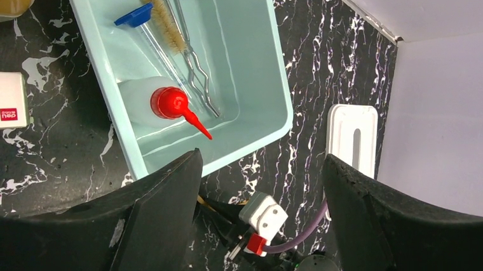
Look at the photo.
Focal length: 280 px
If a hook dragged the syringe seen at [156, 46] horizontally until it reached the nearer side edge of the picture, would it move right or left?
Left.
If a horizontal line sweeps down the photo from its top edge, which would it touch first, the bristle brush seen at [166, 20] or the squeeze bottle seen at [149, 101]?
The bristle brush.
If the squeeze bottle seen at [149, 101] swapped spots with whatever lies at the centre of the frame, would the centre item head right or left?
Left.
